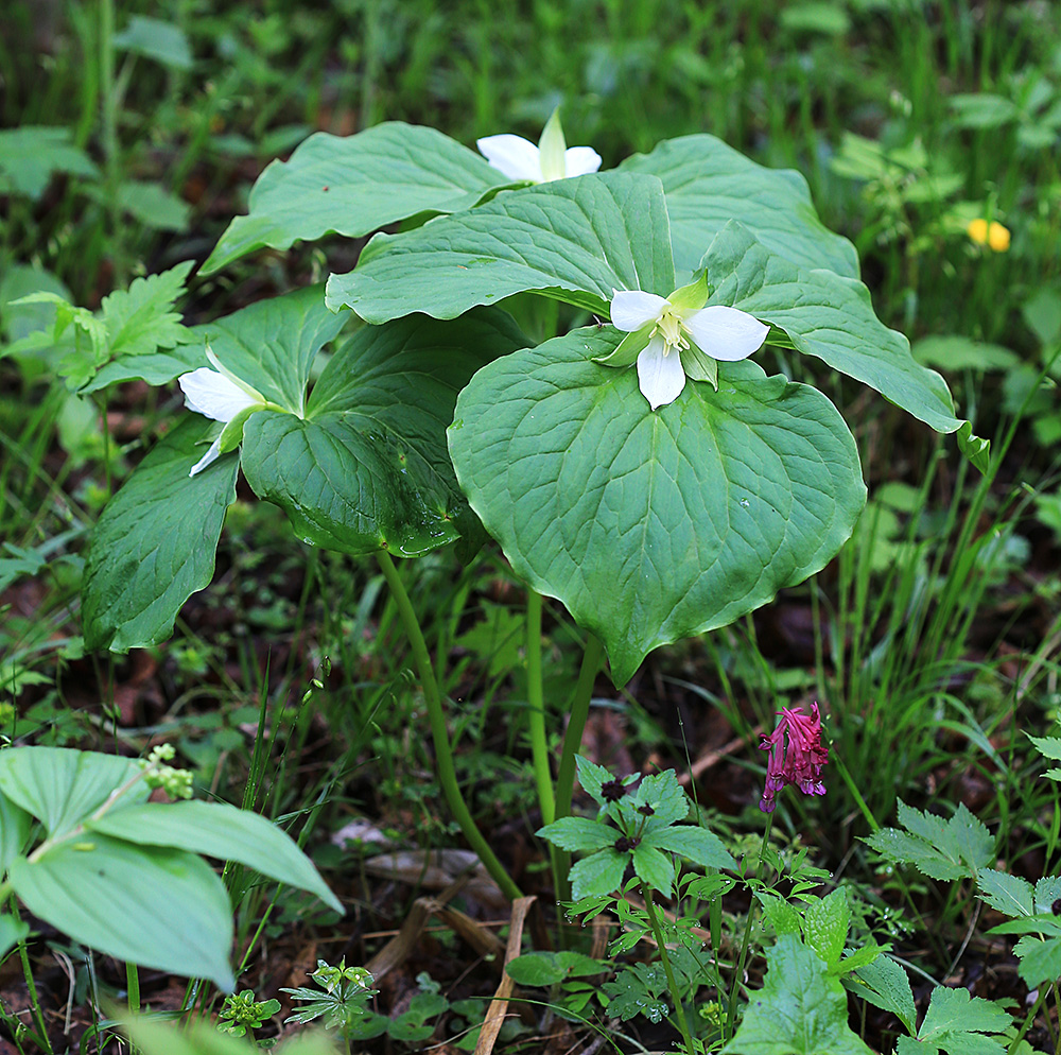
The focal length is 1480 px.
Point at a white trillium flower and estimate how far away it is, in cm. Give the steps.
Position in the image: (679, 339)
Edge pixels: (603, 360), (768, 332)
Apparent size = √((768 − 603)² + (360 − 332)²) = 167 px
Real size ≈ 6.2 cm
Distance from the camera = focal length × real size ÷ apparent size = 1480 × 6.2 ÷ 167 = 54.9 cm
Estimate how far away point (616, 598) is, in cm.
51.7
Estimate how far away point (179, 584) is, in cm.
56.1
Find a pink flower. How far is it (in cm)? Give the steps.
Position in the image: (795, 755)
Edge pixels: (771, 812), (812, 704)
Apparent size = √((812 − 771)² + (812 − 704)²) = 116 px
Real size ≈ 4.2 cm
Distance from the camera = focal length × real size ÷ apparent size = 1480 × 4.2 ÷ 116 = 53.6 cm
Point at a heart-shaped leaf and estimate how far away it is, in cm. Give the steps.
Position in the image: (653, 489)
Edge pixels: (452, 451), (853, 524)
Apparent size = √((853 − 452)² + (524 − 451)²) = 408 px
Real size ≈ 14.5 cm
Distance from the camera = focal length × real size ÷ apparent size = 1480 × 14.5 ÷ 408 = 52.6 cm
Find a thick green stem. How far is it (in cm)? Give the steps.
Position in the image: (439, 731)
Edge pixels: (382, 550), (509, 897)
Apparent size = √((509 − 382)² + (897 − 550)²) = 370 px
Real size ≈ 15.7 cm
Distance from the camera = focal length × real size ÷ apparent size = 1480 × 15.7 ÷ 370 = 62.8 cm
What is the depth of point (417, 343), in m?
0.60
